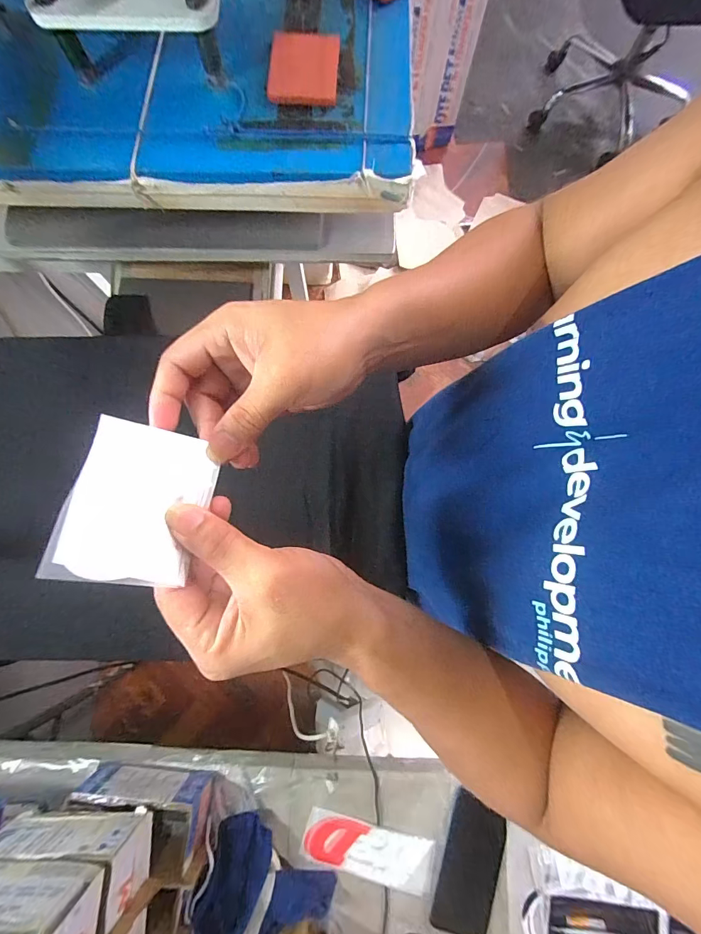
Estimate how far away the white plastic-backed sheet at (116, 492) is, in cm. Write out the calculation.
Endpoints: (156, 428), (108, 584)
True span ≈ 8.2 cm
Apparent span = √((156 - 108)² + (584 - 428)²) = 163 px
Focal length ≈ 390 px
Depth = focal length × true span / apparent span = 390 × 8.2 / 163 = 19.6 cm
